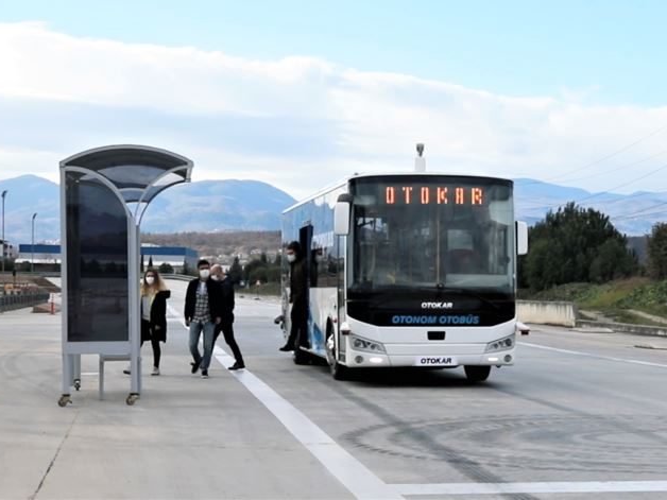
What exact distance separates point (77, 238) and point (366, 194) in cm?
459

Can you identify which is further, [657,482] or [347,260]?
[347,260]

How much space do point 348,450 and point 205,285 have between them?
8738mm

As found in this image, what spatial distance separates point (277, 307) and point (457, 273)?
55753 millimetres

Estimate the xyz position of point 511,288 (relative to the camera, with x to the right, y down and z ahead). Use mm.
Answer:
(2689, 578, 18458)

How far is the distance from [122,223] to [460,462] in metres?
6.72

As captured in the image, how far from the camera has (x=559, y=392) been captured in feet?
59.3

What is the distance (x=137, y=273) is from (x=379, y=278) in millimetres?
3869

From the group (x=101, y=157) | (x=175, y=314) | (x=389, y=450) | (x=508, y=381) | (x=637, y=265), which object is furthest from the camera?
(x=637, y=265)

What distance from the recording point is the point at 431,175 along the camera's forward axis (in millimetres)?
18519

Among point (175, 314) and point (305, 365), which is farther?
point (175, 314)

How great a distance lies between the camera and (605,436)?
503 inches

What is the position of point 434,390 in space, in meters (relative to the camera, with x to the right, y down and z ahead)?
(1.52, 2.10, 18.33)

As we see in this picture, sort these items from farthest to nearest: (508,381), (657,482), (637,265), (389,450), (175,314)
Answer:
(637,265) > (175,314) > (508,381) > (389,450) > (657,482)

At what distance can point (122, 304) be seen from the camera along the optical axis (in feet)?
52.4

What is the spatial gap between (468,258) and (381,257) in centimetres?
132

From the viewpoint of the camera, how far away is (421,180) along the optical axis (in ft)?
60.6

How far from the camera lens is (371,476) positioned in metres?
10.2

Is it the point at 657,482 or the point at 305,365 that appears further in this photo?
the point at 305,365

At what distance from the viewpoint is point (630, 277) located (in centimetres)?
7269

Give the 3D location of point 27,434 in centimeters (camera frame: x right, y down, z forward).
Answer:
(-316, 190, 1277)

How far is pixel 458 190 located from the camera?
60.8ft

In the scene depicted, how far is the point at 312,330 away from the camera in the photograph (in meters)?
21.7
